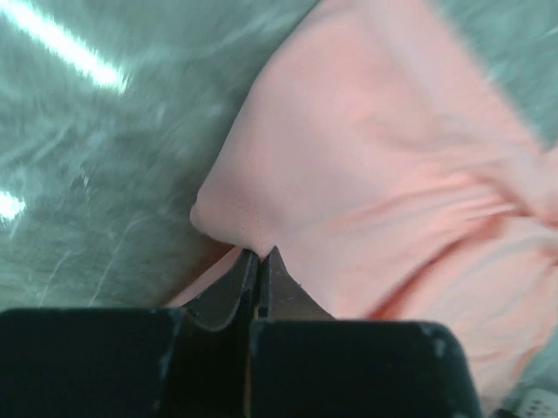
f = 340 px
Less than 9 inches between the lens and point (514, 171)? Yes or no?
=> no
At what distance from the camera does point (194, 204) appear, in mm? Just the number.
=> 200
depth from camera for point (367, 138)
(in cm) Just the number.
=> 24.5
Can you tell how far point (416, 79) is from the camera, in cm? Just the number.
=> 25.1
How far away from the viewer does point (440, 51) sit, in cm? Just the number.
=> 26.0
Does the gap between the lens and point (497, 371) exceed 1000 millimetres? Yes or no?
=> no
